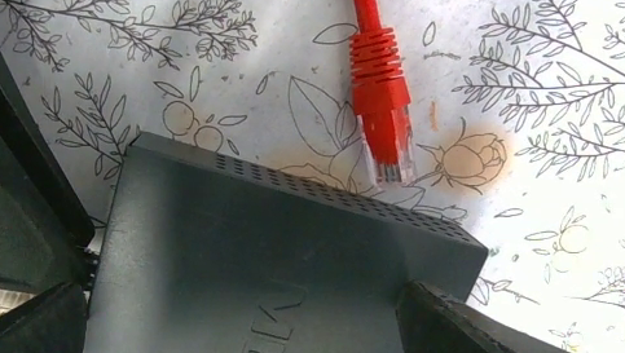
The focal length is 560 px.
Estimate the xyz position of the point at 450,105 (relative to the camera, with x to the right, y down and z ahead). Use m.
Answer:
(0.039, -0.020, 0.170)

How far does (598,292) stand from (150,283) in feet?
0.477

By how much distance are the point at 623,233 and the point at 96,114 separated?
16.7cm

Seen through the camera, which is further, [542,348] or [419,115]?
[419,115]

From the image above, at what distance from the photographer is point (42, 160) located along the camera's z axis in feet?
0.443

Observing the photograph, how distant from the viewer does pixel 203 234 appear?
0.141m

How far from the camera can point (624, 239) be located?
0.189 m

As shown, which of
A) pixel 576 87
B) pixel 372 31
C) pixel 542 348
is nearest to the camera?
pixel 542 348

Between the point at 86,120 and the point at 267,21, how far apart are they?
58 millimetres

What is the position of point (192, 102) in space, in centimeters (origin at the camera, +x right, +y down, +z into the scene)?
(-3.5, -2.1, 15.9)

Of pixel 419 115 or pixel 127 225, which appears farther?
pixel 419 115

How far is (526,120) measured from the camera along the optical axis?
175mm

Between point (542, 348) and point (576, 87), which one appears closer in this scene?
point (542, 348)

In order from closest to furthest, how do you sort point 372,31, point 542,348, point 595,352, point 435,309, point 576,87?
point 542,348, point 435,309, point 372,31, point 576,87, point 595,352

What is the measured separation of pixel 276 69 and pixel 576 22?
8.5 cm

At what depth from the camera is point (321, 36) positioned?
0.160m

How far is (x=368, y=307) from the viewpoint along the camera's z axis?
0.153 metres

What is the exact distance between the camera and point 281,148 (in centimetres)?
16.5

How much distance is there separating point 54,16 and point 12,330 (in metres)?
0.089

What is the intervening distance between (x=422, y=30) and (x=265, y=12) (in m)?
0.044

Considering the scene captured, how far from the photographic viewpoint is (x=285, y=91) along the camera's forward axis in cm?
16.2

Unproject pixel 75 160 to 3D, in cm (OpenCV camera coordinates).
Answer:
(-6.9, -0.5, 15.7)

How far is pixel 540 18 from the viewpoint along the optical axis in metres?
0.168
